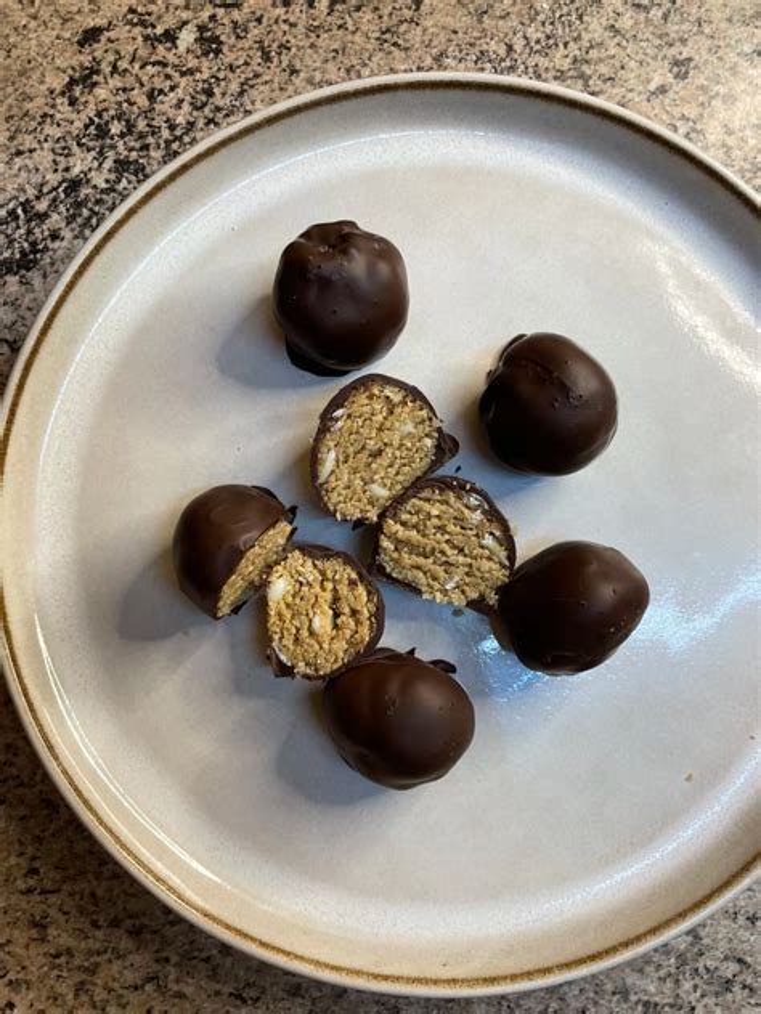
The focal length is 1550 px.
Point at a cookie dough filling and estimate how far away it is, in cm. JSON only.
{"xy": [374, 446], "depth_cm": 41.1}
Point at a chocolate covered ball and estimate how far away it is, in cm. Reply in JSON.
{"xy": [339, 297], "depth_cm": 39.0}
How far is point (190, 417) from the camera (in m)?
0.413
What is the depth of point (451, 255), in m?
0.419
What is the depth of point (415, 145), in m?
0.421
